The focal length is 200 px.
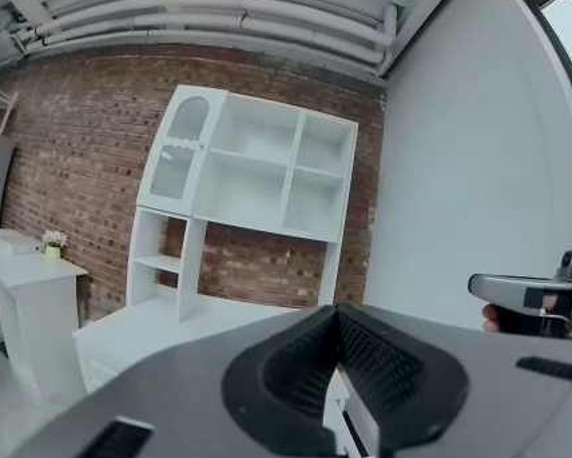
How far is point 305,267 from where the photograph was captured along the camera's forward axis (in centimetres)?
124.3

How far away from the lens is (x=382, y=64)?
987mm

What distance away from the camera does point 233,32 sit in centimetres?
105.8

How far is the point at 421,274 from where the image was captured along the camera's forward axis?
29.94 inches

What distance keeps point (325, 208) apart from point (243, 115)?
735 mm

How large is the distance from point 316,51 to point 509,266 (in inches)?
63.41

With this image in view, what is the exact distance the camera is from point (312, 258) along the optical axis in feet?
4.08

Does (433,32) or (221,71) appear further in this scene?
(221,71)

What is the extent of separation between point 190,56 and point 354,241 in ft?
6.08

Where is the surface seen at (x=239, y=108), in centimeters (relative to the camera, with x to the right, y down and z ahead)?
(-28.2, -65.6, 101.9)

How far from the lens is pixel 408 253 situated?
2.861ft

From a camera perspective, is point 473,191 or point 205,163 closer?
point 473,191

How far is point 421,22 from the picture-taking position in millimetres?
666

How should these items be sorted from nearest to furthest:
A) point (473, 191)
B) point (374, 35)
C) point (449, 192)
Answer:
point (473, 191) < point (449, 192) < point (374, 35)

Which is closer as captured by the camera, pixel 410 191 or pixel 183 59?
pixel 410 191

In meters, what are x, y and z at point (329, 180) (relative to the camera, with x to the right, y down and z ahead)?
(0.222, -0.250, 1.011)

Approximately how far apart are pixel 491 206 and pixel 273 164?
3.005 feet

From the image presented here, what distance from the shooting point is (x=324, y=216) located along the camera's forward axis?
116.0 centimetres

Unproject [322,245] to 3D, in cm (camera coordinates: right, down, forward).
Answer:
(22.5, 10.3, 124.6)

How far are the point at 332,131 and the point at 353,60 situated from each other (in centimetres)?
65.9

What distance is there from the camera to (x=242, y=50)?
1223mm

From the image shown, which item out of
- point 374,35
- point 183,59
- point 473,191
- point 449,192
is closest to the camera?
point 473,191

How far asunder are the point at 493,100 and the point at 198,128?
1.28 m
